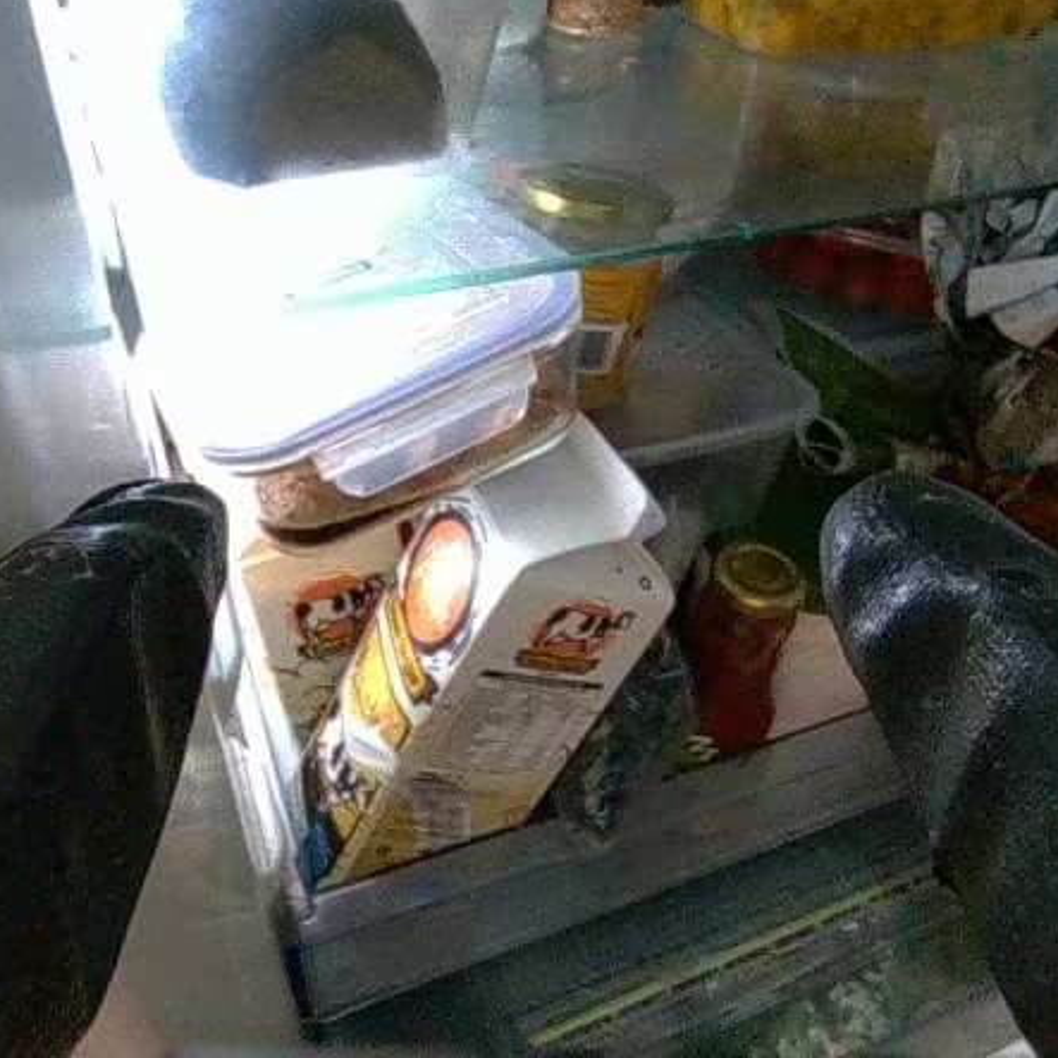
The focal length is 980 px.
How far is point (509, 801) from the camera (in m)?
0.385
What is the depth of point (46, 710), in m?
0.063
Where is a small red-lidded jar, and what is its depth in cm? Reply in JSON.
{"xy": [753, 593], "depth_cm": 39.0}
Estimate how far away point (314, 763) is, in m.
0.416
